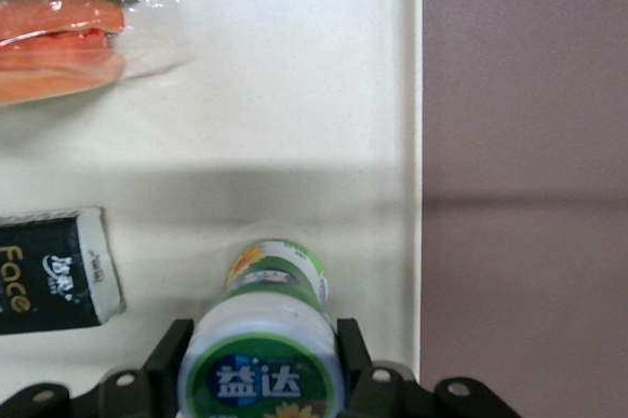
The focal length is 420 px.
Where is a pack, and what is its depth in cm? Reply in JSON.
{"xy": [29, 272], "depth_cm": 18.4}
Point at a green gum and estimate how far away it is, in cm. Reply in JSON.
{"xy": [265, 359], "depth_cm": 13.0}
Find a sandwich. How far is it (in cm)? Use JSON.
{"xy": [36, 23], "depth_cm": 14.6}
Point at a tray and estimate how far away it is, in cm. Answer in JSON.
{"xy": [301, 126], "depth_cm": 19.6}
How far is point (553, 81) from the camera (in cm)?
18.9
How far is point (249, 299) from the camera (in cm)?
13.9
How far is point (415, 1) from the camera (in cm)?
18.1
